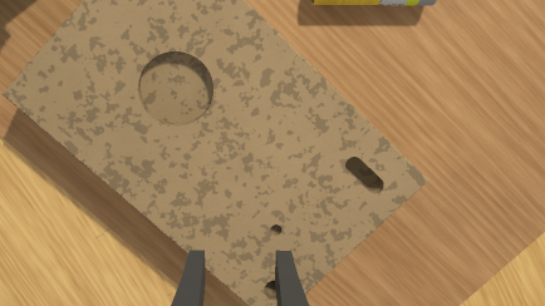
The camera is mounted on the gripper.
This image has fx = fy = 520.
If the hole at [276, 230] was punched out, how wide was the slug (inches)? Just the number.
0.2
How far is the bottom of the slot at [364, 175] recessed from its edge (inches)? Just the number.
0.4
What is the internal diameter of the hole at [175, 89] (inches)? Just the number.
1.1
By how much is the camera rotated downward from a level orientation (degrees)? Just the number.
73
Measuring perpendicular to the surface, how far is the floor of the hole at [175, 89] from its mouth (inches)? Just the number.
0.2
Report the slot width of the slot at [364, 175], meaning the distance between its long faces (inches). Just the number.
0.3
